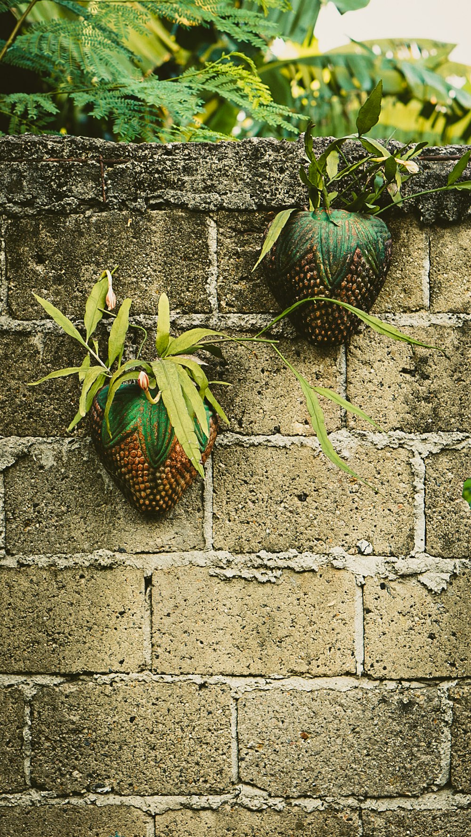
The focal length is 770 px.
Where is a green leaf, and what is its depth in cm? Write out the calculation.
Pixel: (178, 411)
Edges: (160, 360), (202, 476)
Apparent span = √((202 − 160)² + (476 − 360)²) = 123 px
True span ≈ 21.3 cm
Depth = focal length × true span / apparent span = 770 × 21.3 / 123 = 133.3 cm
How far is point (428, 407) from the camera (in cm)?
159.3
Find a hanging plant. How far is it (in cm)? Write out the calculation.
Pixel: (168, 395)
Edges: (31, 385), (423, 345)
Apparent span = √((423 − 31)² + (385 − 345)²) = 394 px
True span ≈ 73.7 cm
Depth = focal length × true span / apparent span = 770 × 73.7 / 394 = 144.0 cm
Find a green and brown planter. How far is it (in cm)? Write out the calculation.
Pixel: (329, 269)
Edges: (304, 336), (351, 213)
Apparent span = √((351 − 304)² + (336 − 213)²) = 132 px
True span ≈ 25.4 cm
Depth = focal length × true span / apparent span = 770 × 25.4 / 132 = 148.2 cm
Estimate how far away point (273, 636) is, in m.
1.571
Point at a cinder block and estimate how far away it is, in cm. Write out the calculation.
Pixel: (340, 742)
Edges: (239, 742), (439, 742)
Apparent span = 439 − 239 = 200 px
True span ≈ 40.4 cm
Depth = focal length × true span / apparent span = 770 × 40.4 / 200 = 155.5 cm
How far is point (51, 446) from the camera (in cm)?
158.3
